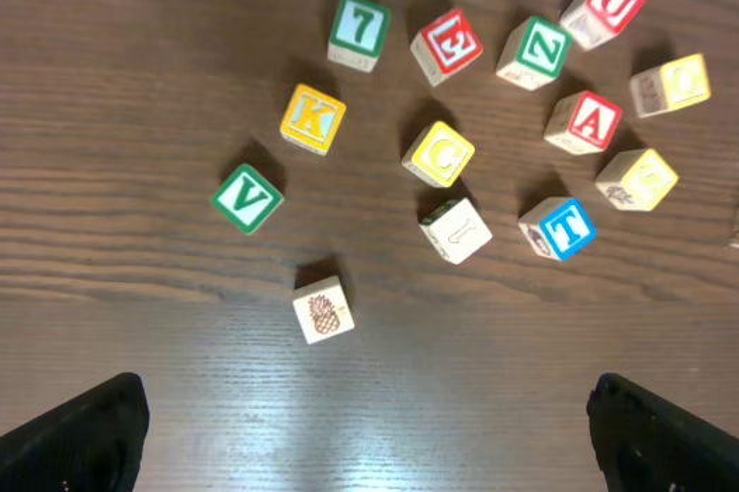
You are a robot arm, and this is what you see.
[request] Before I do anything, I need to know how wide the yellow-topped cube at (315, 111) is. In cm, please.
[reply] 2.9 cm
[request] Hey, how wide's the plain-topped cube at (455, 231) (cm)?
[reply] 3.4 cm
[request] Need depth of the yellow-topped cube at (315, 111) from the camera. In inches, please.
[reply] 10.3 in
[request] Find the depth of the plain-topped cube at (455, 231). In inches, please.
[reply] 11.0 in
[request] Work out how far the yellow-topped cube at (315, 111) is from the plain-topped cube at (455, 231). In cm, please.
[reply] 10.9 cm
